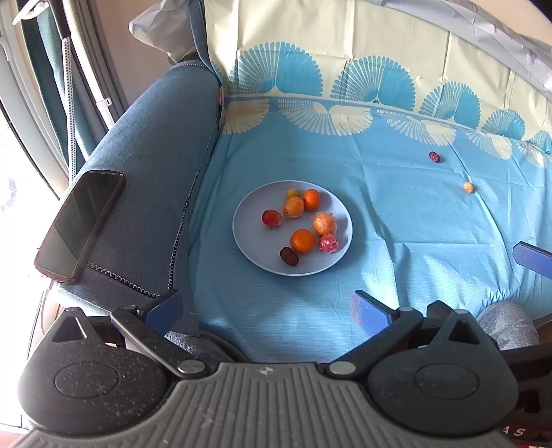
Before the grasp: does the pale plate fit within a 440 millimeters grip aperture? Reply YES or NO. -> YES
closest to cam between the pale plate and the dark phone? -> The dark phone
